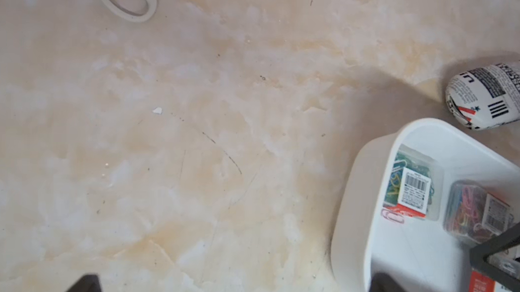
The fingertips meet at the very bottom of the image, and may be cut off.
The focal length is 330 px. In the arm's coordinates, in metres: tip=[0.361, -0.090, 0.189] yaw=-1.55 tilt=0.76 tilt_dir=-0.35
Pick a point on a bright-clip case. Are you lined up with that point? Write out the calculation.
Bright-clip case: at (474, 215)
Where the gripper would land if it went straight down: (159, 224)
Gap right in the image ≈ 0.305 m
Gap up in the image ≈ -0.001 m
Image right, in the arm's axes = (cos(yaw), sin(yaw)) = (cos(-1.55), sin(-1.55)) = (0.021, -1.000)
Image up, in the arm's axes = (-sin(yaw), cos(yaw)) = (1.000, 0.021)
Move = gap right * image right + gap up * image up = 0.305 * (0.021, -1.000) + (-0.001) * (1.000, 0.021) = (0.005, -0.305) m
New position = tip + move = (0.361, -0.090) + (0.005, -0.305) = (0.366, -0.395) m
Distance to move = sqrt(0.005^2 + (-0.305)^2) = 0.305 m
Lined up (within 0.02 m)? 0.305 >= 0.02, so no
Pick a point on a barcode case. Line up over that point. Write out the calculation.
Barcode case: at (411, 188)
Where the gripper would land if it went straight down: (159, 224)
Gap right in the image ≈ 0.221 m
Gap up in the image ≈ 0.023 m
Image right, in the arm's axes = (cos(yaw), sin(yaw)) = (cos(-1.55), sin(-1.55)) = (0.021, -1.000)
Image up, in the arm's axes = (-sin(yaw), cos(yaw)) = (1.000, 0.021)
Move = gap right * image right + gap up * image up = 0.221 * (0.021, -1.000) + 0.023 * (1.000, 0.021) = (0.028, -0.221) m
New position = tip + move = (0.361, -0.090) + (0.028, -0.221) = (0.389, -0.311) m
Distance to move = sqrt(0.028^2 + (-0.221)^2) = 0.223 m
Lined up before moving (within 0.02 m)? 0.223 >= 0.02, so no
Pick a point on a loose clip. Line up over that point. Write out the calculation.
Loose clip: at (394, 218)
Where the gripper would land if it went straight down: (159, 224)
Gap right in the image ≈ 0.222 m
Gap up in the image ≈ -0.003 m
Image right, in the arm's axes = (cos(yaw), sin(yaw)) = (cos(-1.55), sin(-1.55)) = (0.021, -1.000)
Image up, in the arm's axes = (-sin(yaw), cos(yaw)) = (1.000, 0.021)
Move = gap right * image right + gap up * image up = 0.222 * (0.021, -1.000) + (-0.003) * (1.000, 0.021) = (0.002, -0.222) m
New position = tip + move = (0.361, -0.090) + (0.002, -0.222) = (0.363, -0.312) m
Distance to move = sqrt(0.002^2 + (-0.222)^2) = 0.222 m
Lined up before moving (within 0.02 m)? 0.222 >= 0.02, so no
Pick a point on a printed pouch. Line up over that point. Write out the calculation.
Printed pouch: at (500, 94)
Where the gripper would land if it went straight down: (159, 224)
Gap right in the image ≈ 0.341 m
Gap up in the image ≈ 0.113 m
Image right, in the arm's axes = (cos(yaw), sin(yaw)) = (cos(-1.55), sin(-1.55)) = (0.021, -1.000)
Image up, in the arm's axes = (-sin(yaw), cos(yaw)) = (1.000, 0.021)
Move = gap right * image right + gap up * image up = 0.341 * (0.021, -1.000) + 0.113 * (1.000, 0.021) = (0.120, -0.339) m
New position = tip + move = (0.361, -0.090) + (0.120, -0.339) = (0.481, -0.429) m
Distance to move = sqrt(0.120^2 + (-0.339)^2) = 0.360 m
Lined up before moving (within 0.02 m)? 0.360 >= 0.02, so no
